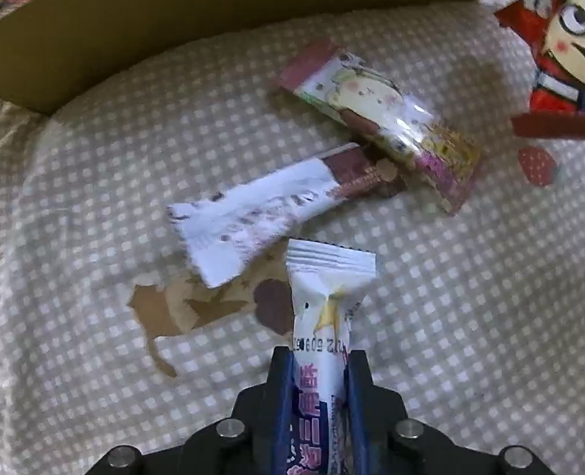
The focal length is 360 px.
Ranking the point at [326, 360] and the point at [320, 43] by depth, the farther comes out as the point at [320, 43].
Ranking the point at [496, 52] and the point at [463, 267] by depth, the farther comes out as the point at [496, 52].
Ranking the point at [249, 432] and the point at [268, 10] by depth, the farther comes out as the point at [268, 10].
The distance between the camera and the point at [46, 200] comes out to 5 inches.
The point at [249, 432] and the point at [268, 10] sit about 7 inches from each other.
Taking depth into account, the point at [326, 360] and the point at [496, 52] are 7 inches apart.
The vector from the point at [463, 267] to the point at [46, 200] has a length of 7 inches.
